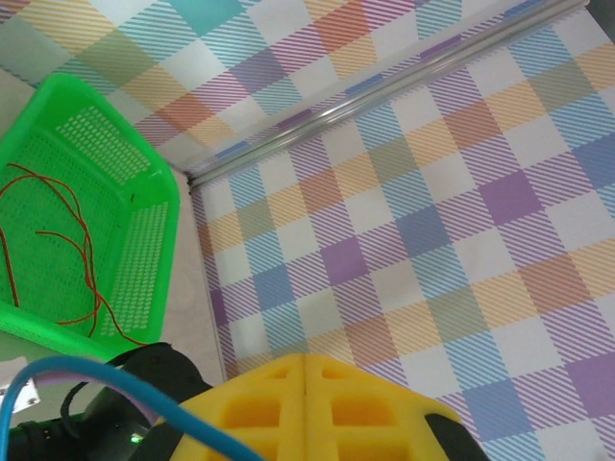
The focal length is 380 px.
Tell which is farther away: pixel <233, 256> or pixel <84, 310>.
Pixel <233, 256>.

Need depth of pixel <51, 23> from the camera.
That's 52.8 cm.

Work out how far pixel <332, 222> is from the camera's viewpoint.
Pixel <332, 222> sits about 85.0 cm away.

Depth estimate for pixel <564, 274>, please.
Its depth is about 66.8 cm.

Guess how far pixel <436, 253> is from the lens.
Approximately 75.6 cm.

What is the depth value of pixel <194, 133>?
Somewhere near 83.9 cm.

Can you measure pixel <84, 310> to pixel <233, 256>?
approx 43.0 cm

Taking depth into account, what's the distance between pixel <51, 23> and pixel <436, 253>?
I'd say 74.5 cm.

